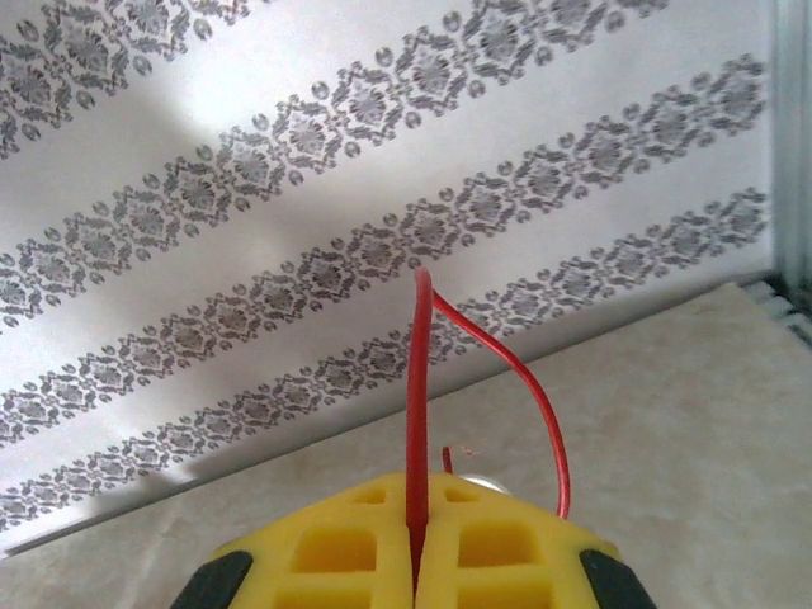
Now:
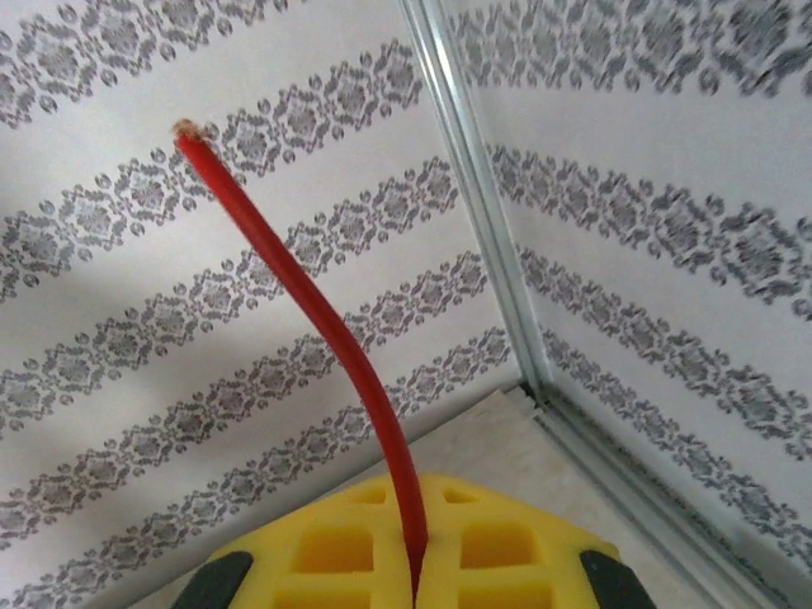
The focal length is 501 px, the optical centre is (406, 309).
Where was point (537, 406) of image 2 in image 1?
[794, 311]
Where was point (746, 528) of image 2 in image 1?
out of view
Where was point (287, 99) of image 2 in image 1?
out of view
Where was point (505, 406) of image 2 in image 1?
[743, 306]
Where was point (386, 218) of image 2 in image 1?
out of view
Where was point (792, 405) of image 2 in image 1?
out of view
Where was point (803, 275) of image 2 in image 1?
out of view
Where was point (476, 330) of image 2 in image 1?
[721, 190]
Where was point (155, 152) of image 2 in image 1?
out of view
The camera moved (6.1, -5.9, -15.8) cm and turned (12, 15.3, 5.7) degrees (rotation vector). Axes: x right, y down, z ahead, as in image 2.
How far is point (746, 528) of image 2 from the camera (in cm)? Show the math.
Same point in image 1: out of view, so can't triangulate
Depth ≈ 46.7 cm
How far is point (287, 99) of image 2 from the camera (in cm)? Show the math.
Same point in image 1: out of view, so can't triangulate
Depth ≈ 52.5 cm
